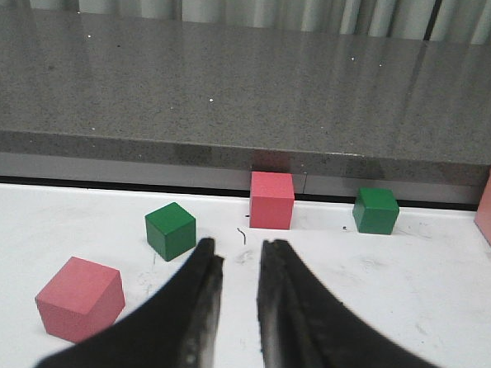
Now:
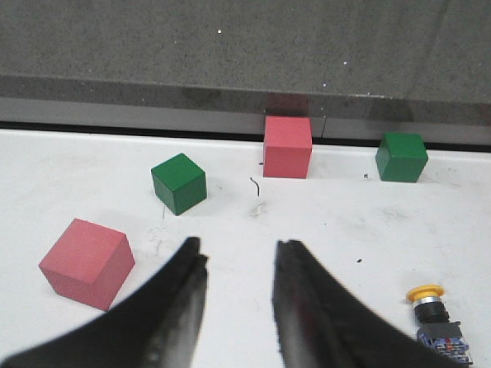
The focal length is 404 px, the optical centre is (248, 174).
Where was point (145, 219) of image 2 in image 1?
[137, 264]
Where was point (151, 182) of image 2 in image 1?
[144, 230]
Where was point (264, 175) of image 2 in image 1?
[250, 226]
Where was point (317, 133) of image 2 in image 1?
[298, 189]
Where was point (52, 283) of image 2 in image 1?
[45, 319]
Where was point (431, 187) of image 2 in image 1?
[404, 239]
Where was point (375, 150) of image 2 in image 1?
[352, 206]
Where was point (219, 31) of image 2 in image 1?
[211, 100]
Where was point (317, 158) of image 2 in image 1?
[299, 212]
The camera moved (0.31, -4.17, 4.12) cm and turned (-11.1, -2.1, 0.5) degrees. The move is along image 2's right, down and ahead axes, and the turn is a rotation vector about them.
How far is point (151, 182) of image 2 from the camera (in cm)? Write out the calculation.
In image 1: (144, 230)
Lens distortion: small
Corrected for the turn = (144, 230) rotated by (11.1, 2.1, -0.5) degrees = (161, 152)
Parallax in y = 152 − 182 = -30 px
Pixels from centre = 152 − 174 = -22 px
Depth = (focal length × move down − pixels from centre × move ahead) / parallax = (404 × (-4.17) − (-22) × 4.12) / (-30) = (-1684.68 − (-90.64)) / (-30) = -1594.04 / (-30) = 53.1 cm
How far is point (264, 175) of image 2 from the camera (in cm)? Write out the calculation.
In image 1: (250, 226)
Lens distortion: small
Corrected for the turn = (250, 226) rotated by (11.1, 2.1, -0.5) degrees = (265, 147)
Parallax in y = 147 − 175 = -28 px
Pixels from centre = 147 − 174 = -27 px
Depth = (focal length × move down − pixels from centre × move ahead) / parallax = (404 × (-4.17) − (-27) × 4.12) / (-28) = (-1684.68 − (-111.24)) / (-28) = -1573.44 / (-28) = 56.2 cm
